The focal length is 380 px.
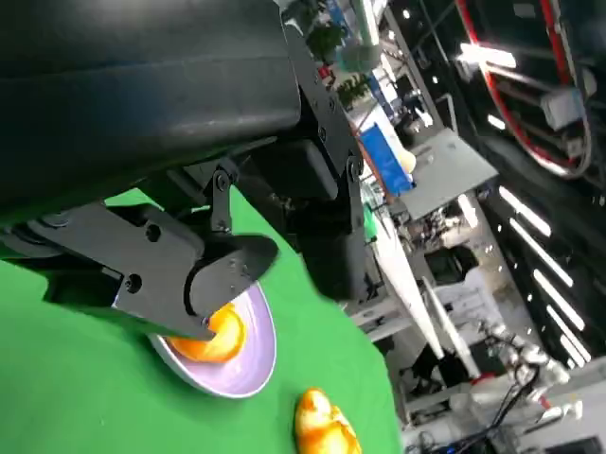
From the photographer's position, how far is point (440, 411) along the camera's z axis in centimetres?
261.2

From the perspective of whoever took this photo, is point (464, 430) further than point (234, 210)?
Yes

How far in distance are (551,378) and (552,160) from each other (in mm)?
2511

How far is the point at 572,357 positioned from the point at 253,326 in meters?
5.086

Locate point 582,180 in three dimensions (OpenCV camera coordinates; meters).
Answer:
(2.674, -0.473, 3.590)

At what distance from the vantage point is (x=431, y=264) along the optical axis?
313.1 centimetres

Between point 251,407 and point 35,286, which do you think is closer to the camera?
point 35,286

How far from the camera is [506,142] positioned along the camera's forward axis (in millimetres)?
4495

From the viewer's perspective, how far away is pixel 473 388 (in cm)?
246.0

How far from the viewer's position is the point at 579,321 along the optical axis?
4210 mm

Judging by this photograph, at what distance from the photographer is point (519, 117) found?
4.155 metres

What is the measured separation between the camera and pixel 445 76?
4.700m

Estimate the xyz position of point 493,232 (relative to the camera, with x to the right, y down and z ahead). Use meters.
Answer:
(2.312, 0.047, 4.625)

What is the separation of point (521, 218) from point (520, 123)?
1131mm

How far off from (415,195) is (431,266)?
1.802m

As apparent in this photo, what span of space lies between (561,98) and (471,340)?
212.1 cm

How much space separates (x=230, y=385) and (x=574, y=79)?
11.383 feet

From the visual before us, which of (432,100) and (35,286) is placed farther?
(432,100)

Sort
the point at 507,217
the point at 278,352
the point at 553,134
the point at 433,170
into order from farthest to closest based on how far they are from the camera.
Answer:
the point at 507,217 → the point at 553,134 → the point at 433,170 → the point at 278,352

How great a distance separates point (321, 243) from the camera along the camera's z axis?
14.4 cm

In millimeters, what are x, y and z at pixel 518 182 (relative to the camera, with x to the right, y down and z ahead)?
(2489, -552, 4385)

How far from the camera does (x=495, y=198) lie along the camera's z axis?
457.5cm

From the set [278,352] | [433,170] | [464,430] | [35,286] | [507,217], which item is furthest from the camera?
[507,217]
